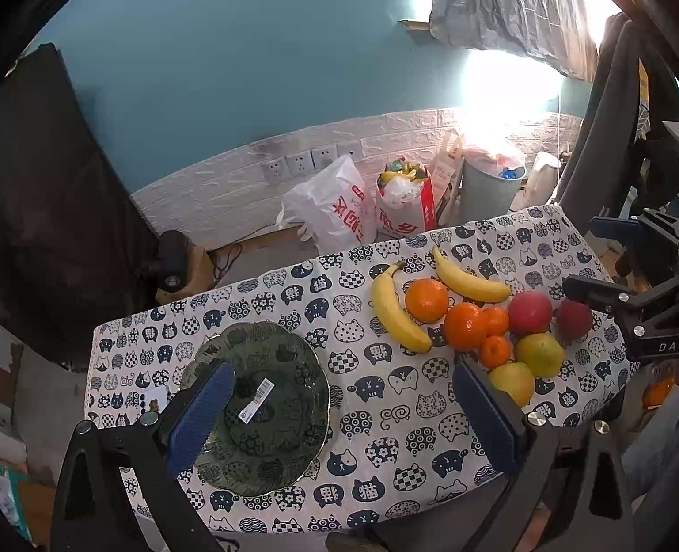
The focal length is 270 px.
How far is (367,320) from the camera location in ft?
1.294

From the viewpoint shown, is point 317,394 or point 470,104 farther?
point 470,104

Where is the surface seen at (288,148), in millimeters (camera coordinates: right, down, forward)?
(-163, -410, 793)

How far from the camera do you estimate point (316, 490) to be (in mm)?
258

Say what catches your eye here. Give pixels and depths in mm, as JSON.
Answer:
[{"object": "bowl", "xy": [276, 360], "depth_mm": 385}]

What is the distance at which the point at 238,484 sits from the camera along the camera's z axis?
26.0cm

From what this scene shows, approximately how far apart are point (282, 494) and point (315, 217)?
2.364ft

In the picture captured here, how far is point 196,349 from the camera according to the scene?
419 mm

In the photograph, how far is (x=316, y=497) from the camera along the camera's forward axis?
251 millimetres

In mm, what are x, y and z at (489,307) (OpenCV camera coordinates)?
(224, 46, 358)

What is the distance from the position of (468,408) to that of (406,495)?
24.7 cm

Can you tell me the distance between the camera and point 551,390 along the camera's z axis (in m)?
0.275

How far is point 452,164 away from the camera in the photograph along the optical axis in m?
0.830

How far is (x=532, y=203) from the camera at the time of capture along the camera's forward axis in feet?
3.187

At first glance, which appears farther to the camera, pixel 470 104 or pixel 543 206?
pixel 470 104

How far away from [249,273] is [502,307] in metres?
0.857

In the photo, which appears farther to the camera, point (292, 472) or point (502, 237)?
point (502, 237)

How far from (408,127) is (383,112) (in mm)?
109
